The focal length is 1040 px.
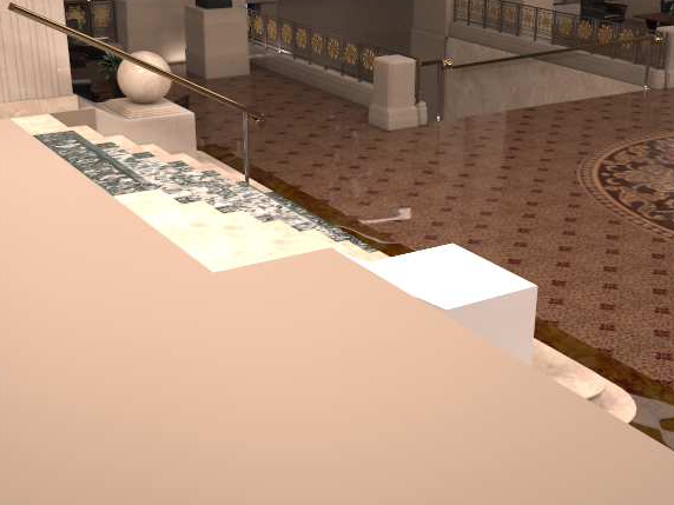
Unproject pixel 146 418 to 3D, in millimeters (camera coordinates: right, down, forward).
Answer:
(-786, 689, 4313)

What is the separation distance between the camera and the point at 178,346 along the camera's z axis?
4.94 metres

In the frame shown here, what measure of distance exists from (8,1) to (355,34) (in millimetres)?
18223

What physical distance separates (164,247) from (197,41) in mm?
9591

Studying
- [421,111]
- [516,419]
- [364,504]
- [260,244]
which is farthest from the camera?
[421,111]

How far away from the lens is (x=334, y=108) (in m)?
13.6

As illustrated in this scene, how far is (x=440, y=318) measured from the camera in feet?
17.2

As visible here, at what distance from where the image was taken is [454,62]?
61.5ft

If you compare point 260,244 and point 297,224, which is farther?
point 297,224

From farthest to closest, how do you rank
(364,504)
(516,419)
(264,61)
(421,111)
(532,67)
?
(532,67) > (264,61) > (421,111) > (516,419) > (364,504)

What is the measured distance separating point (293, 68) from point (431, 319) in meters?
10.5

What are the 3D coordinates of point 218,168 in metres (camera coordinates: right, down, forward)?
(-1.12, -0.79, 9.98)

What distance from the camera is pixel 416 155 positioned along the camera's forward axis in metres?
11.5

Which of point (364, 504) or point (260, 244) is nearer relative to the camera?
point (364, 504)

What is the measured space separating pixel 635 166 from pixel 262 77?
621 centimetres

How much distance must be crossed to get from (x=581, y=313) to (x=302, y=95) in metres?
7.46

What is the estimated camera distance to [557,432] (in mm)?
4192

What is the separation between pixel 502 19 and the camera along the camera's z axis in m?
18.4

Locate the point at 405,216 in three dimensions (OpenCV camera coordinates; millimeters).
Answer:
(643, -337, 9645)

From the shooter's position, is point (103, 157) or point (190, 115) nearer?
point (103, 157)

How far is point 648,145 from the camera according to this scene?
12.0m

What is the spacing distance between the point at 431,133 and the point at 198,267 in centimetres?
700

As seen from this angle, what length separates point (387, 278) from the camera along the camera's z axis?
586cm
